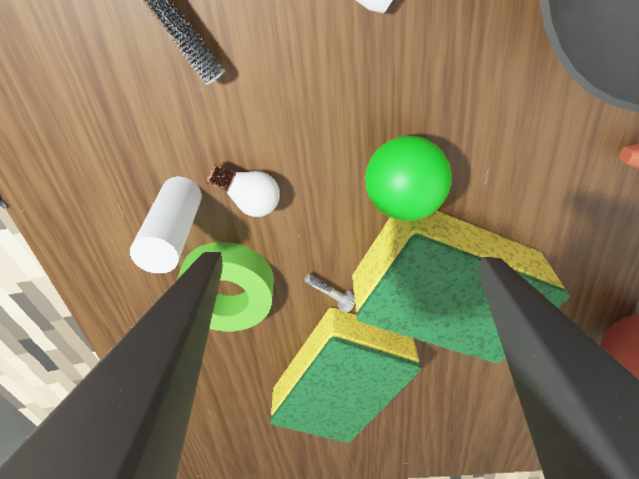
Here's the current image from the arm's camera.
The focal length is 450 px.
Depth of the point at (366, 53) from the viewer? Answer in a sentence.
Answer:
The point at (366, 53) appears at a camera distance of 21.1 cm.
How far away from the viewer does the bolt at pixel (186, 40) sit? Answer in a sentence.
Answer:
The camera is separated from the bolt at pixel (186, 40) by 19.4 cm.
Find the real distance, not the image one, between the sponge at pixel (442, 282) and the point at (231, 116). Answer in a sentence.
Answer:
Taking depth into account, the sponge at pixel (442, 282) and the point at (231, 116) are 14.3 cm apart.
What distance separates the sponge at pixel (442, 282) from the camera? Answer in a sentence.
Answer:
Along the camera's viewing axis, the sponge at pixel (442, 282) is 24.5 cm out.
